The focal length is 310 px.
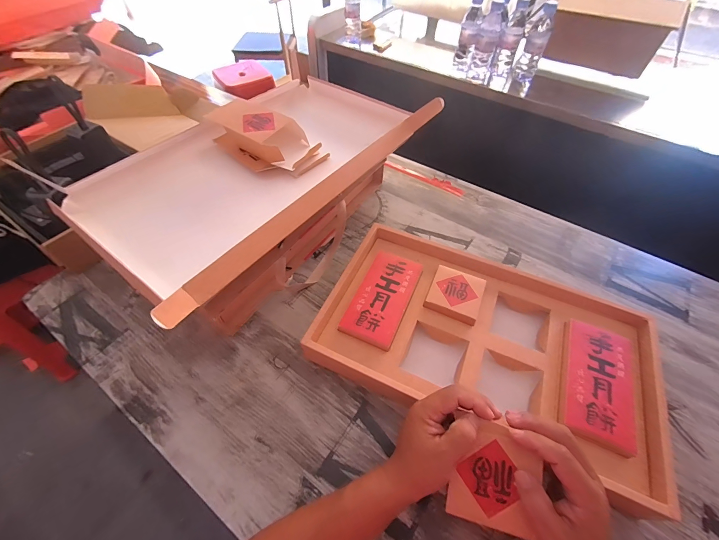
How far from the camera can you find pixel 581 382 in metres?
0.438

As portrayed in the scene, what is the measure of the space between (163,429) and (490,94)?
1121 millimetres

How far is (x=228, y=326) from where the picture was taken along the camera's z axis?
52.4 cm

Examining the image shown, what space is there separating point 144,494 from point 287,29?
2.830 meters

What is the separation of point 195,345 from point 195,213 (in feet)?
0.726

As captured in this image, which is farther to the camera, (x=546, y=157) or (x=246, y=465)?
(x=546, y=157)

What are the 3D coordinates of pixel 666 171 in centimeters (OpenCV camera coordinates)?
(79.5, -25.6, 81.4)

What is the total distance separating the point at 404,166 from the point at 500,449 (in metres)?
0.688

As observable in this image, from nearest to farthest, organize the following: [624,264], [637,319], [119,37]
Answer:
[637,319]
[624,264]
[119,37]

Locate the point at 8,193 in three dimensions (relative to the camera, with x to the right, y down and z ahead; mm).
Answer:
(-800, -174, 714)

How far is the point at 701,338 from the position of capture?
0.541m

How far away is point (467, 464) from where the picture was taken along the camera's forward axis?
1.059 feet

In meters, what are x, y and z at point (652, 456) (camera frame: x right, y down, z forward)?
(0.365, 0.232, 0.392)

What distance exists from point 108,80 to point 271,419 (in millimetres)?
1223

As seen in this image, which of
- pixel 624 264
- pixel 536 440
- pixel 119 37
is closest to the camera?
pixel 536 440

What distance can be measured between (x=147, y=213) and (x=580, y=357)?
702mm

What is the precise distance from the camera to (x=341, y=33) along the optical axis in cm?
120.7

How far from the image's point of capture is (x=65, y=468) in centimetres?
111.2

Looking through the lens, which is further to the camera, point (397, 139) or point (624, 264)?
point (624, 264)

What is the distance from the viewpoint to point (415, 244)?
1.947 feet

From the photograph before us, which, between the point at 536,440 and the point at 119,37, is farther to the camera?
the point at 119,37

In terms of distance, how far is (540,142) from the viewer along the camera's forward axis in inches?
40.56

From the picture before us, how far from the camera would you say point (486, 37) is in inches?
34.95
